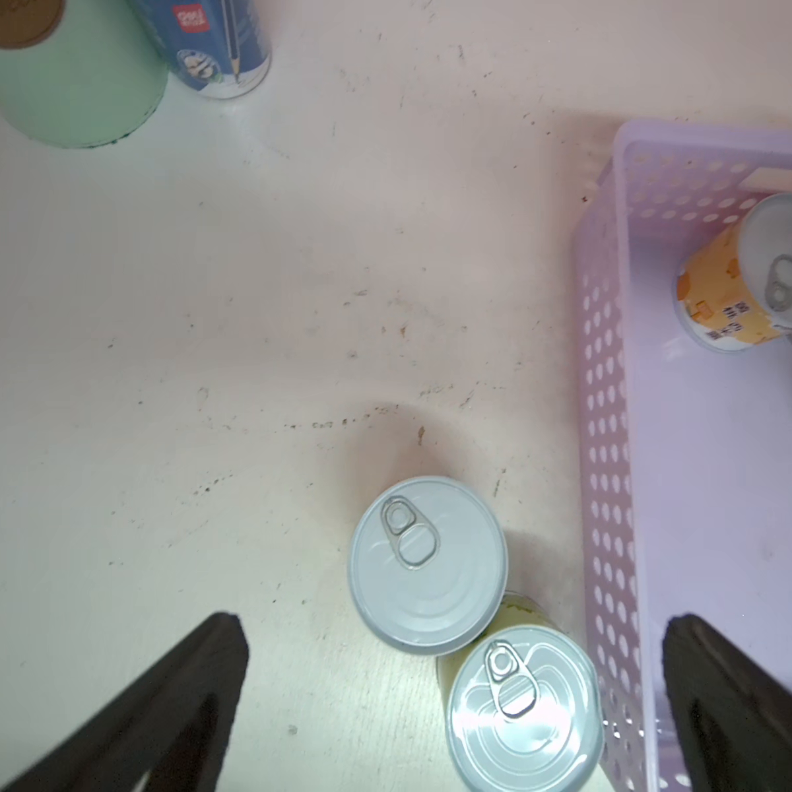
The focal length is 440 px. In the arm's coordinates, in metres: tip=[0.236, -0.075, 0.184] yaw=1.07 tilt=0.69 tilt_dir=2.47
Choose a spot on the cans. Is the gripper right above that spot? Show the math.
Cans: at (768, 273)
Where the gripper would land: (418, 557)
Error right in the picture: about 0.196 m
Error up in the picture: about 0.140 m
Picture right, in the arm's axes = (cos(yaw), sin(yaw)) = (cos(1.07), sin(1.07)) = (0.480, 0.877)
Picture up, in the arm's axes = (-sin(yaw), cos(yaw)) = (-0.877, 0.480)
Move = error right * picture right + error up * picture up = 0.196 * (0.480, 0.877) + 0.140 * (-0.877, 0.480) = (-0.029, 0.239) m
Target = tip + move = (0.236, -0.075) + (-0.029, 0.239) = (0.207, 0.164) m
Length of the move = sqrt((-0.029)^2 + 0.239^2) = 0.241 m
Lined up (within 0.02 m)? 0.241 >= 0.02, so no
